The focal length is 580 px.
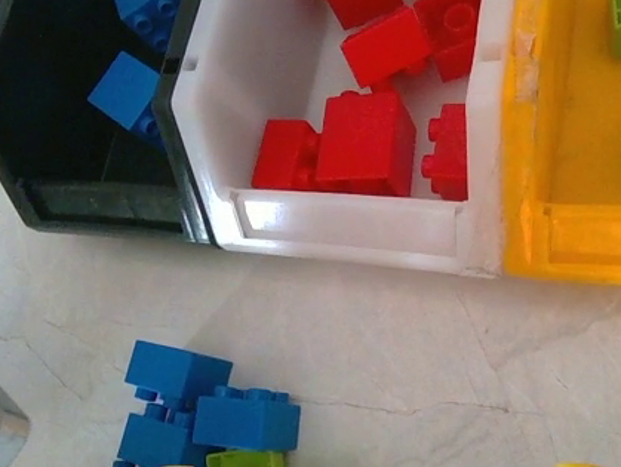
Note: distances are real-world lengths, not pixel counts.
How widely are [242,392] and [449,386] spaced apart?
0.281ft

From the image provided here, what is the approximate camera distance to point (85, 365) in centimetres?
30.7

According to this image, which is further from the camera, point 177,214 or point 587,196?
point 177,214

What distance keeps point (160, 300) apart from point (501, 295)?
0.17m

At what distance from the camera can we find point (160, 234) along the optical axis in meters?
0.27

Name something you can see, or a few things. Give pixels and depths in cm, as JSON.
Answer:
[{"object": "black container", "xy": [61, 113], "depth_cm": 31.4}, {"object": "white container", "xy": [343, 223], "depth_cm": 22.2}]

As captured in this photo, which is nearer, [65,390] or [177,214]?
[177,214]

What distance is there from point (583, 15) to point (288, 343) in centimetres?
19.0

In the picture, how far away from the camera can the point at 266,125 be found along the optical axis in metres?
0.26

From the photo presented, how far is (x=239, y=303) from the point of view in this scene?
0.28 meters

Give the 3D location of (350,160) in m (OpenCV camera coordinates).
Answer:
(0.016, -0.029, 0.236)

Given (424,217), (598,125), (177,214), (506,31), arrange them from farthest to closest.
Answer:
(177,214), (598,125), (424,217), (506,31)

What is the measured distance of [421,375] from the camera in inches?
9.06

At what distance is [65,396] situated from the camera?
0.31m

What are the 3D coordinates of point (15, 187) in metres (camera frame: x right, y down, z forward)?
(-0.142, -0.022, 0.296)

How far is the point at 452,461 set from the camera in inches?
8.43

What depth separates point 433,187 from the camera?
0.757ft

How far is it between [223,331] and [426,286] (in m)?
0.10
